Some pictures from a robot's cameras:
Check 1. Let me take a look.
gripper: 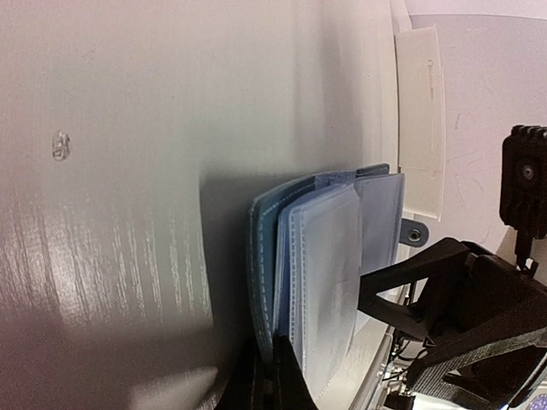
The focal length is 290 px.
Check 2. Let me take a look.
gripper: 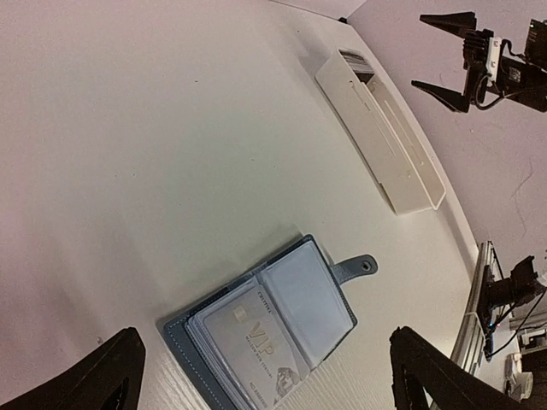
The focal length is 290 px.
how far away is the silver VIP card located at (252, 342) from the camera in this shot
7 inches

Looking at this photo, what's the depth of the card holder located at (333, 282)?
10 inches

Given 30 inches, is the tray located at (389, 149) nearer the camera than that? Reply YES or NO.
YES

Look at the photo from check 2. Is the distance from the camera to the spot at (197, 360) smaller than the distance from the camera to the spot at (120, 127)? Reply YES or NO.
YES

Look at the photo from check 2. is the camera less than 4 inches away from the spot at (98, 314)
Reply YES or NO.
NO

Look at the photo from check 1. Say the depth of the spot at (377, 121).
9 inches

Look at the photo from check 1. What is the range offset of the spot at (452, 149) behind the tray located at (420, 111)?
12 inches

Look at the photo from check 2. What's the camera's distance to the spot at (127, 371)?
3 inches

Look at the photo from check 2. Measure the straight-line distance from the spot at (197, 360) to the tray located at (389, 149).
13 inches

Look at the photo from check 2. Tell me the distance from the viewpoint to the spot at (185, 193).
9 inches

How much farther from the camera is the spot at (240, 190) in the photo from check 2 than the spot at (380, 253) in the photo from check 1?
3 inches

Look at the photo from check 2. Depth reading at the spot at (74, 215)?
7 inches

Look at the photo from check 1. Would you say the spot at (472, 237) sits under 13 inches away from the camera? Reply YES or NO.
NO

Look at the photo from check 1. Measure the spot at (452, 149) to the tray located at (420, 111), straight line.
17 inches

